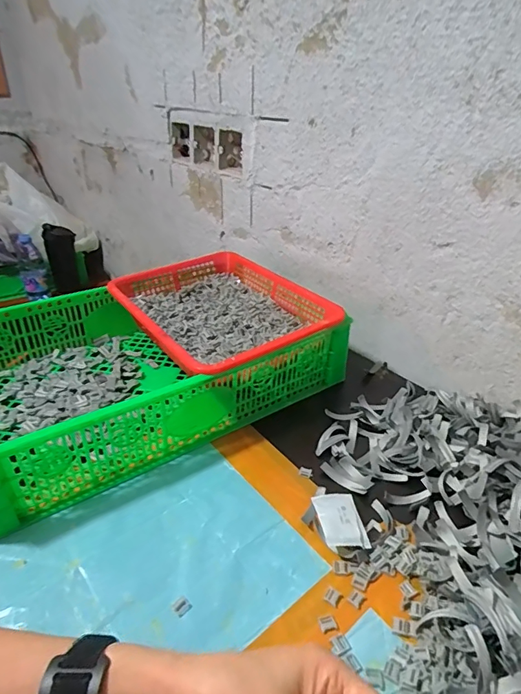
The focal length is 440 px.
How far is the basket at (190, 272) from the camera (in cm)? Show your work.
Endpoints: (108, 284), (345, 315)
Physical size: about 34.5 cm
Size in the image = sqrt((345 - 108)^2 + (315 - 284)^2) = 239 px
Depth = focal length * physical size / size in the image = 440 * 34.5 / 239 = 63.5 cm
